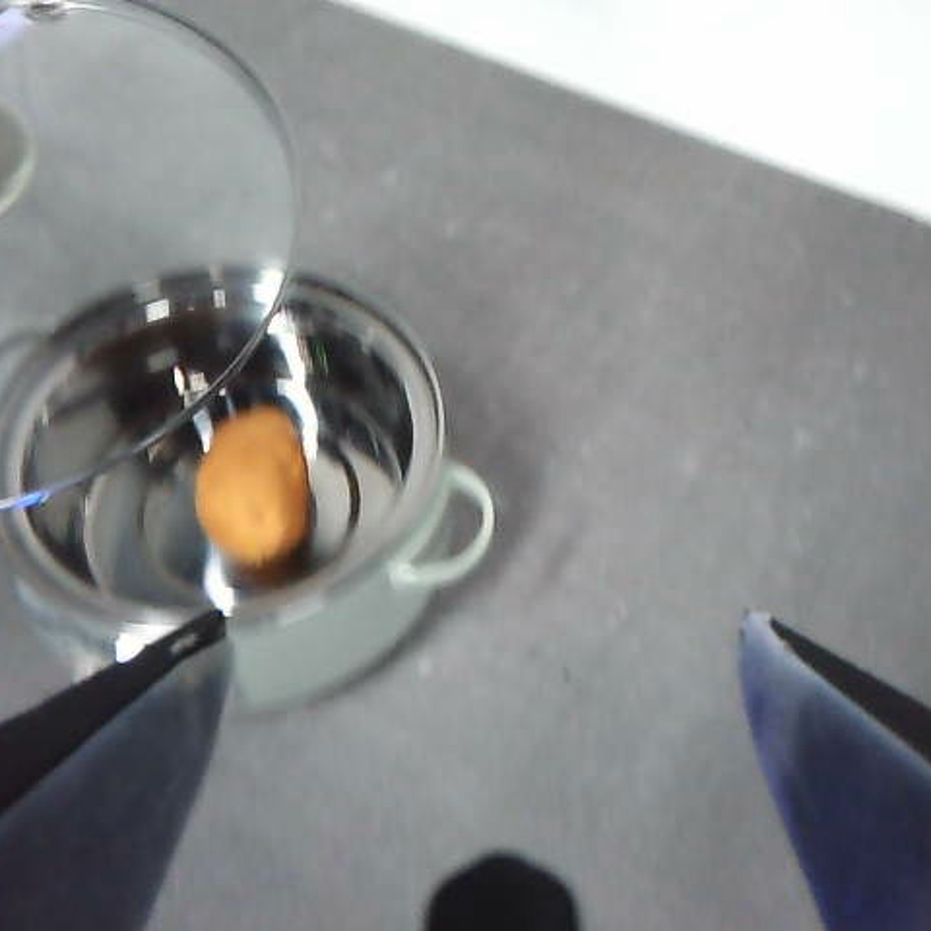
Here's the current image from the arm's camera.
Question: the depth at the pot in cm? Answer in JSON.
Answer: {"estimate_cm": 43.7}

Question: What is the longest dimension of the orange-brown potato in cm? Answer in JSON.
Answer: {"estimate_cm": 9.9}

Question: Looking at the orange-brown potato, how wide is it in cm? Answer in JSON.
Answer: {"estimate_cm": 6.3}

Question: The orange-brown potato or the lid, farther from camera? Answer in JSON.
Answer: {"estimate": "lid"}

